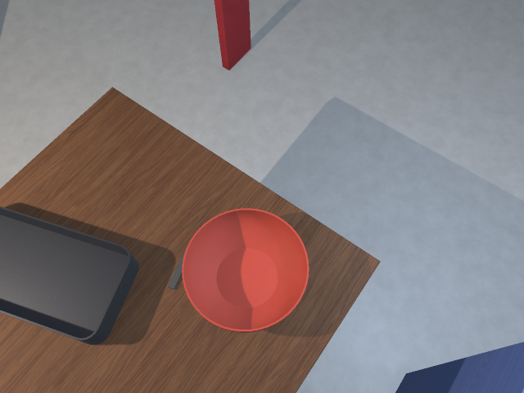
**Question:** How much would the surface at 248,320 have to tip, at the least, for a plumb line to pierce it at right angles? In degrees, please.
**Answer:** 43

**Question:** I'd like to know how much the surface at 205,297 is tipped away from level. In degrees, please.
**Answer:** 45

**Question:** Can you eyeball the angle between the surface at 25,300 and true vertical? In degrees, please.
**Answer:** 90

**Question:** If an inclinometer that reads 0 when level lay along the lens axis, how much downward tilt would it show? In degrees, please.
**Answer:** 64

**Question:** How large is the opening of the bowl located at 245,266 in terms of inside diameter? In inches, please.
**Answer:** 9.4

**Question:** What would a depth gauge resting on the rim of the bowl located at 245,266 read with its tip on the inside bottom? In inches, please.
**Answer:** 3.1

